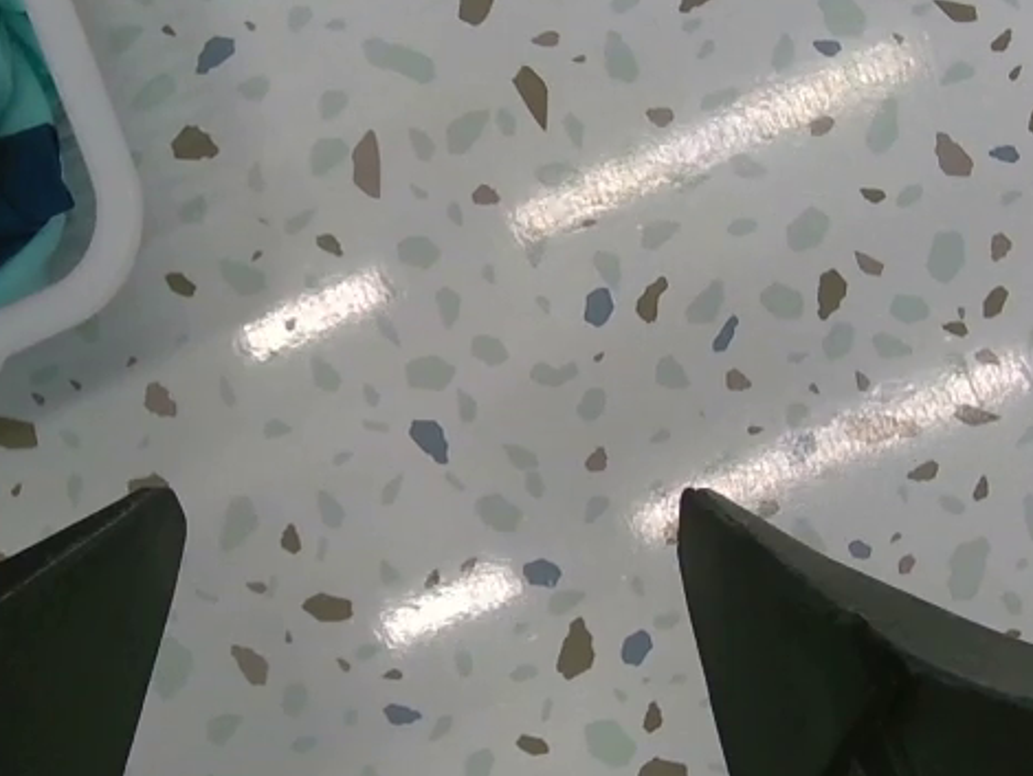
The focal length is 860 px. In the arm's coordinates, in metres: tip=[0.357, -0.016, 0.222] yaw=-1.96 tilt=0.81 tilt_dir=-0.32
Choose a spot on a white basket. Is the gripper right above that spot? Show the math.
White basket: pixel (97, 192)
Where the gripper would land: (480, 405)
Offset right in the picture ≈ -0.109 m
Offset up in the picture ≈ 0.071 m
Picture right, in the arm's axes = (cos(yaw), sin(yaw)) = (cos(-1.96), sin(-1.96)) = (-0.379, -0.925)
Picture up, in the arm's axes = (-sin(yaw), cos(yaw)) = (0.925, -0.379)
Move = offset right × picture right + offset up × picture up = -0.109 × (-0.379, -0.925) + 0.071 × (0.925, -0.379) = (0.107, 0.074) m
Target = tip + move = (0.357, -0.016) + (0.107, 0.074) = (0.464, 0.058) m
Distance to move = √(0.107² + 0.074²) = 0.130 m
Lined up (within 0.02 m)? 0.130 ≥ 0.02, so no
